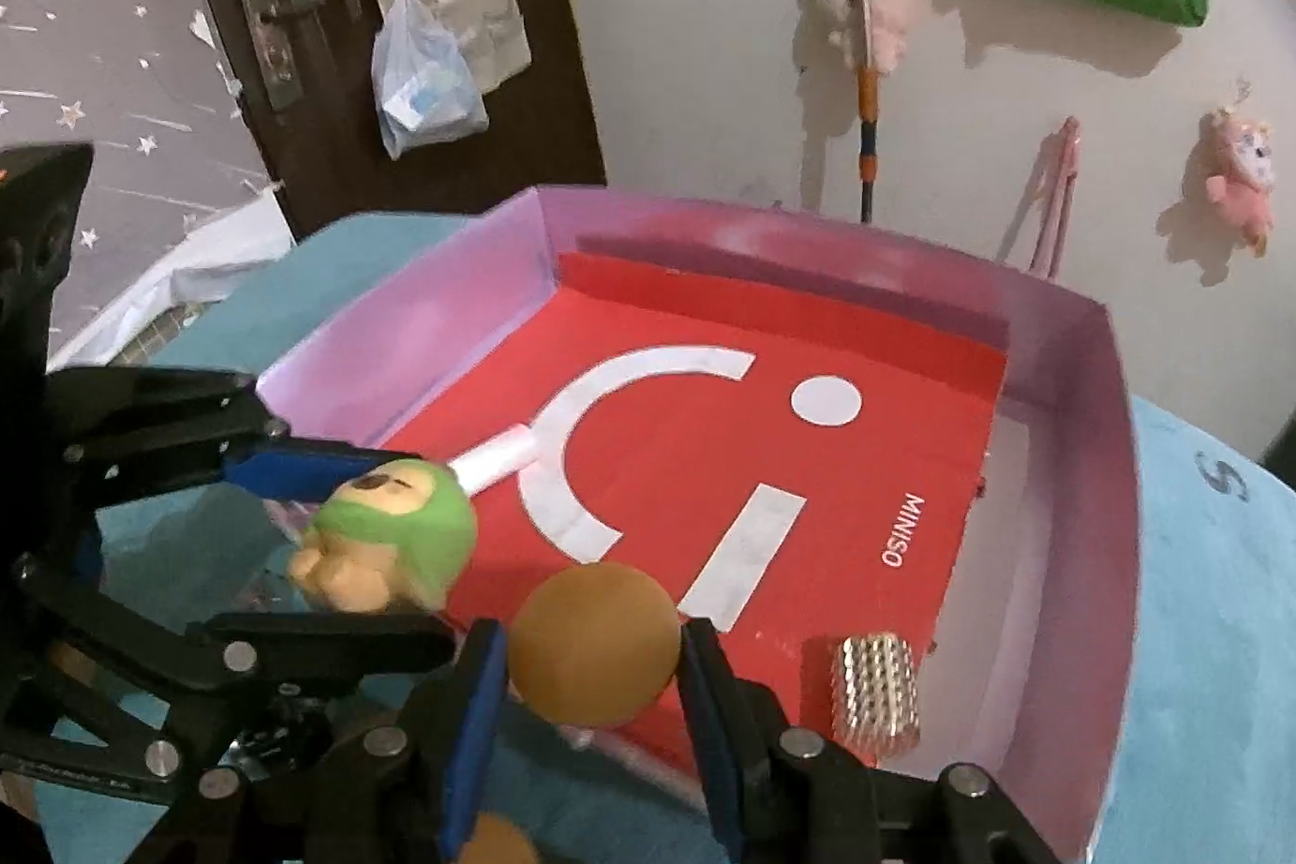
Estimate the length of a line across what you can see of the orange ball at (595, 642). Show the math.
Physical size ≈ 3.5 cm
Opposite edges: (593, 563), (598, 728)
Apparent size = √((598 - 593)² + (728 - 563)²) = 165 px
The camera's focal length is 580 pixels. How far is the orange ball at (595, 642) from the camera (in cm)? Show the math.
Depth = focal length × physical size / apparent size = 580 × 3.5 / 165 = 12.3 cm
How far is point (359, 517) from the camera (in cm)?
12.3
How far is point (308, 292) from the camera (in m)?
0.46
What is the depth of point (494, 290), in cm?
31.4
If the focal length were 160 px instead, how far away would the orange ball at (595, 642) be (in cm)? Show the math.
Depth = focal length × physical size / apparent size = 160 × 3.5 / 165 = 3.4 cm
